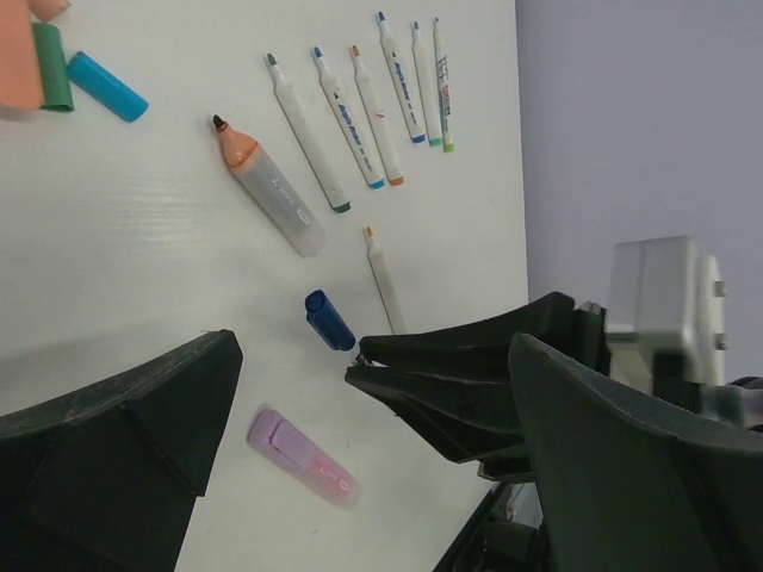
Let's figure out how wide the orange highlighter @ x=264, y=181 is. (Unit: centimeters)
2 centimeters
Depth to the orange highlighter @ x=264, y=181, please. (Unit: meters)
0.26 meters
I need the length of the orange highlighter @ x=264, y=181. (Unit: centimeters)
10 centimeters
